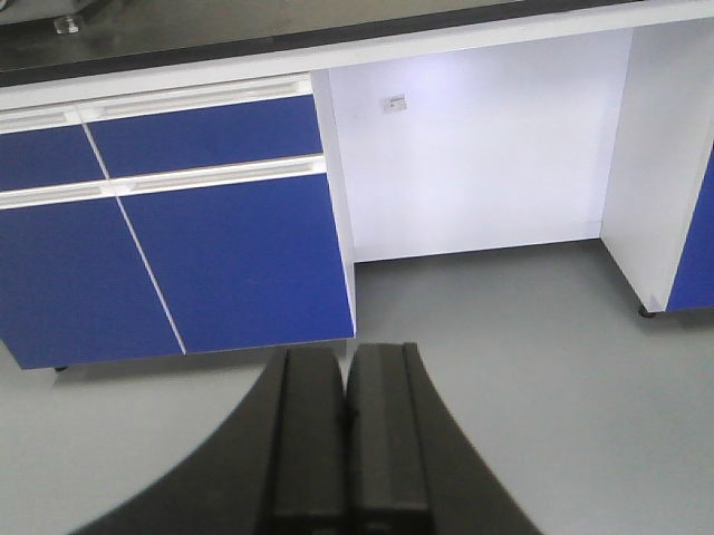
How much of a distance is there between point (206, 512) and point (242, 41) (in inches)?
33.34

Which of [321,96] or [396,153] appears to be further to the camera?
[396,153]

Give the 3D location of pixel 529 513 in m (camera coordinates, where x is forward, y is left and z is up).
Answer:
(0.959, -0.316, -0.465)

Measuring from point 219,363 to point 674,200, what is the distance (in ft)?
3.47

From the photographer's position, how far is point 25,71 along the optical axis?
0.86 m

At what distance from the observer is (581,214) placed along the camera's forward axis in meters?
1.44

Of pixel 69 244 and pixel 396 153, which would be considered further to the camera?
pixel 396 153

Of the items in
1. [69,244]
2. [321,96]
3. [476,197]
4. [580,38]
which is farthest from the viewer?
[476,197]

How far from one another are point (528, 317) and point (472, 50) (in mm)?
626

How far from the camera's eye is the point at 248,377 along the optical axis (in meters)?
1.30

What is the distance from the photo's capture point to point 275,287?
1.15 metres

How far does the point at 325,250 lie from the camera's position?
108.9cm

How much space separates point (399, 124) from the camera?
4.227ft

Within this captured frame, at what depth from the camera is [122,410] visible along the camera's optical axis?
4.175 ft

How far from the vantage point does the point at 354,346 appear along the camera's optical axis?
1.33m

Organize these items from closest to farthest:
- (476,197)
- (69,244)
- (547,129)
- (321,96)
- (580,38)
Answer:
(321,96) → (69,244) → (580,38) → (547,129) → (476,197)

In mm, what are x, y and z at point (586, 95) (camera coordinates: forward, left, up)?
(1247, -540, 337)

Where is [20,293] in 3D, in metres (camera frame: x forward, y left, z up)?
(1.162, 0.684, -0.103)

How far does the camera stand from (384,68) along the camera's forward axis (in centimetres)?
121.5

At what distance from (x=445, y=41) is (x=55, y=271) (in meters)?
0.88

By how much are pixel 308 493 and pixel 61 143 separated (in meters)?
1.02

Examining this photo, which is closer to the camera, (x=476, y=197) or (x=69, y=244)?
(x=69, y=244)

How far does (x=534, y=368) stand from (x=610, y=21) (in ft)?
2.31
